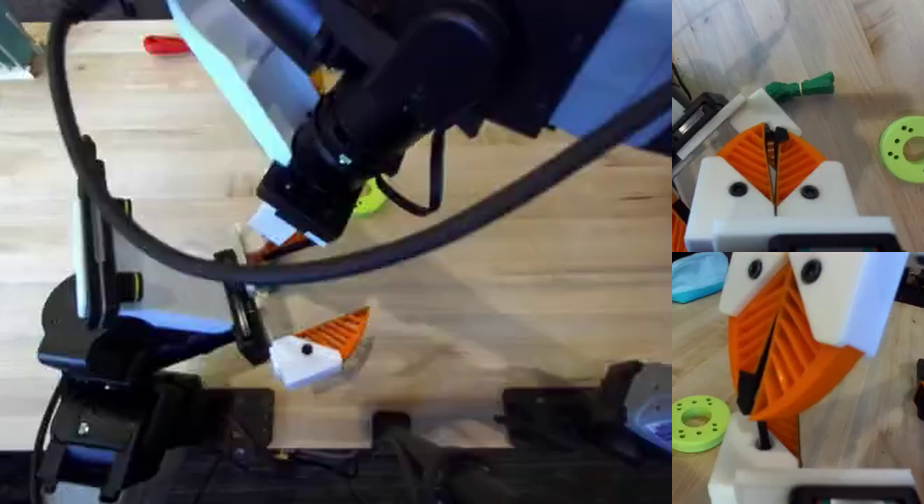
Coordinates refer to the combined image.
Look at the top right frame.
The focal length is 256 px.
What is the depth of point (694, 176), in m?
0.417
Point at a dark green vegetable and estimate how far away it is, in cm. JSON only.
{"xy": [801, 88], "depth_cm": 34.6}
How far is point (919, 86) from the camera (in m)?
0.342
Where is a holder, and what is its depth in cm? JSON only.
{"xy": [767, 105], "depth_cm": 21.0}
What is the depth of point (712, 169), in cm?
15.2
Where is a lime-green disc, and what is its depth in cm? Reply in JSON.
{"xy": [915, 148], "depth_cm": 34.8}
